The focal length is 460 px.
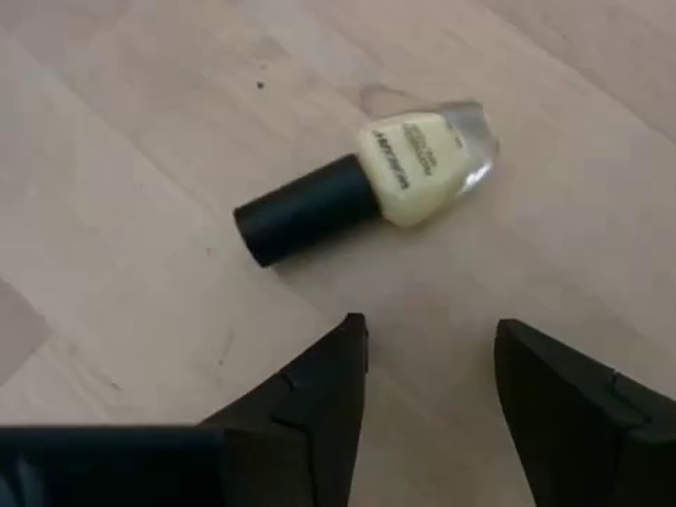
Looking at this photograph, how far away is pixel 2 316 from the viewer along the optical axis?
0.120 metres

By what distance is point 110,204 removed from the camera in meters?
0.123

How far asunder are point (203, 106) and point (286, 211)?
0.043 meters

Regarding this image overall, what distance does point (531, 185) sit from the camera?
0.364 ft

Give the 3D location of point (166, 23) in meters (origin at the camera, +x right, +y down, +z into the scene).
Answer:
(-0.047, -0.064, 0.132)

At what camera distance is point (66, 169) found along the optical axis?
12.6 cm

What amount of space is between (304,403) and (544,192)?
82 mm

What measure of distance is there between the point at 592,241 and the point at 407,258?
4.6 centimetres

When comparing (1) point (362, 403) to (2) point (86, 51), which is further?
(2) point (86, 51)

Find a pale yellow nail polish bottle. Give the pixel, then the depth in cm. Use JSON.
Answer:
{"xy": [362, 179], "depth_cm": 10.6}

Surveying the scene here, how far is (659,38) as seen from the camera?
0.376ft

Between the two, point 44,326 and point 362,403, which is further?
point 44,326

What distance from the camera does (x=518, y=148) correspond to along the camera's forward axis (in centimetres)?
11.3

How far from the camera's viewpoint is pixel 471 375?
10.4 cm

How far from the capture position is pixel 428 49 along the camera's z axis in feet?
0.399

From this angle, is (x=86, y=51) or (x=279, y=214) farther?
(x=86, y=51)

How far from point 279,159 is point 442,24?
0.058 meters

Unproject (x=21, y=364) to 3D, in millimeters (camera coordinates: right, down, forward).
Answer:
(-76, 27, 117)
